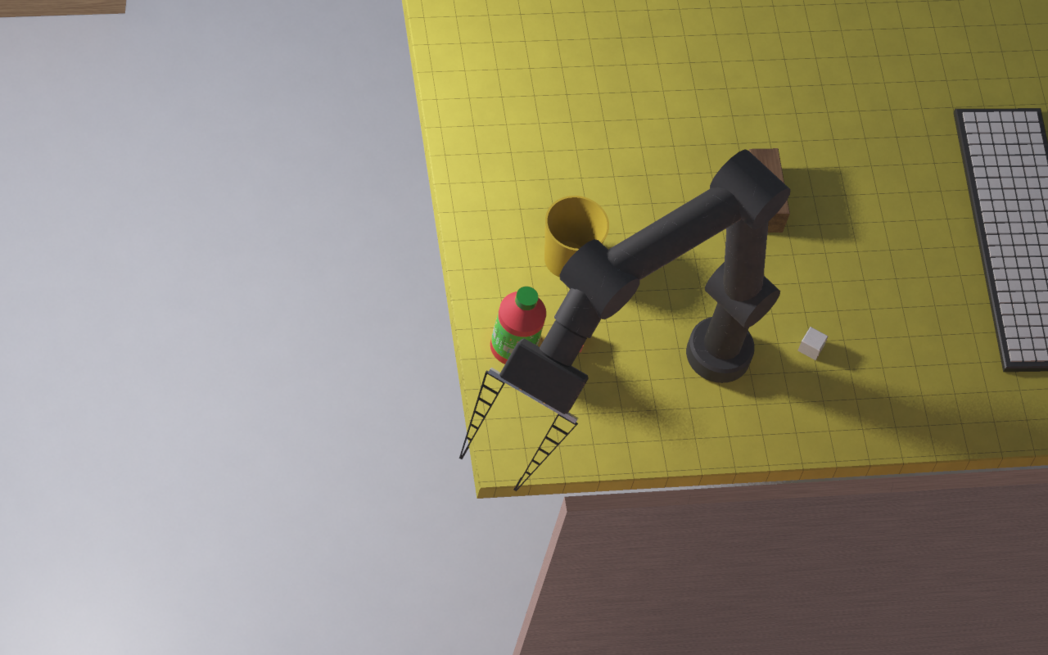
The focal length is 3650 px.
1. The bottle located at x=517, y=322 is how far from the keyboard located at x=1011, y=224?
0.78 metres
2. Tell me the distance from the camera to the block located at x=812, y=343.
5.03 metres
3. Which sits closer to the camera, the cup located at x=571, y=229 or the spot at x=136, y=76, in this frame?
the cup located at x=571, y=229
4. How far away from the viewer does the keyboard located at x=1011, y=224 sit?
5.19 metres
